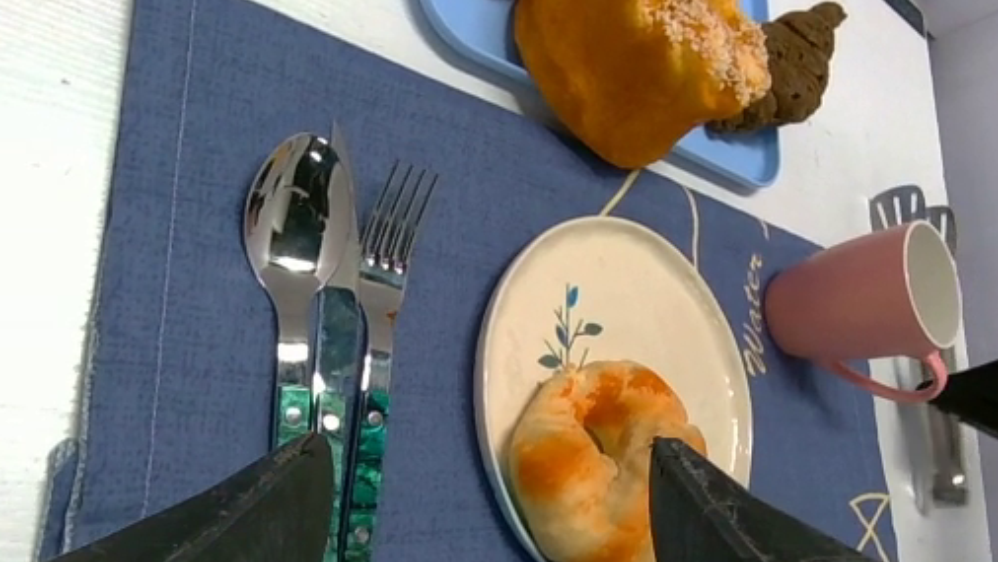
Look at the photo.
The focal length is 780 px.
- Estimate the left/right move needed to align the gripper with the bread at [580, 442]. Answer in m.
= right 0.034
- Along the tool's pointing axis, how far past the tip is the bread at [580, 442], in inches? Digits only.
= 4.4
